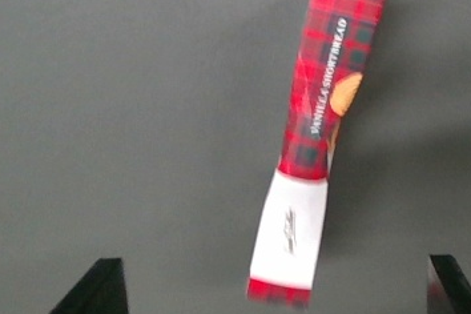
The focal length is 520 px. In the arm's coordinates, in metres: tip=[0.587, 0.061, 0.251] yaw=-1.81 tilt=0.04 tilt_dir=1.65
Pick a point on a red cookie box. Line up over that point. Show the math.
Red cookie box: pixel (314, 139)
Going straight down, the gripper lands at: (298, 140)
Gap right in the picture ≈ 0.010 m
Gap up in the picture ≈ 0.001 m
Picture right, in the arm's axes = (cos(yaw), sin(yaw)) = (cos(-1.81), sin(-1.81)) = (-0.237, -0.972)
Picture up, in the arm's axes = (-sin(yaw), cos(yaw)) = (0.972, -0.237)
Move = gap right × picture right + gap up × picture up = 0.010 × (-0.237, -0.972) + 0.001 × (0.972, -0.237) = (-0.001, -0.010) m
New position = tip + move = (0.587, 0.061) + (-0.001, -0.010) = (0.586, 0.051) m
Length of the move = √((-0.001)² + (-0.010)²) = 0.010 m
Lined up to begin with (within 0.02 m)? 0.010 < 0.02, so yes
